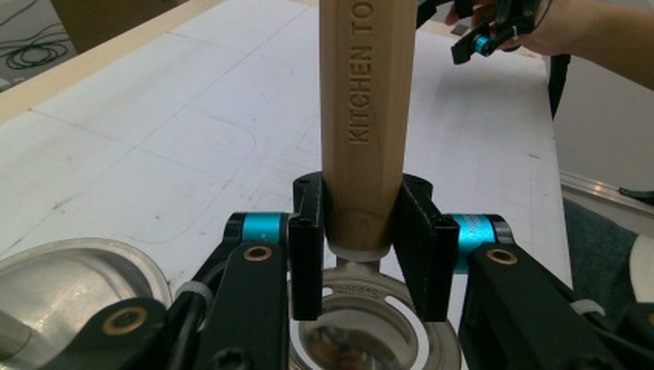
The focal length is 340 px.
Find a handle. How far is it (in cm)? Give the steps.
Pixel: (358, 116)
Endpoints: (321, 127), (406, 127)
Apparent size = 406 − 321 = 85 px
Real size ≈ 2.2 cm
Depth = focal length × real size / apparent size = 340 × 2.2 / 85 = 8.8 cm
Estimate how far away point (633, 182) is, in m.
1.337
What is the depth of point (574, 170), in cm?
146.1
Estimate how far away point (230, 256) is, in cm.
6.7
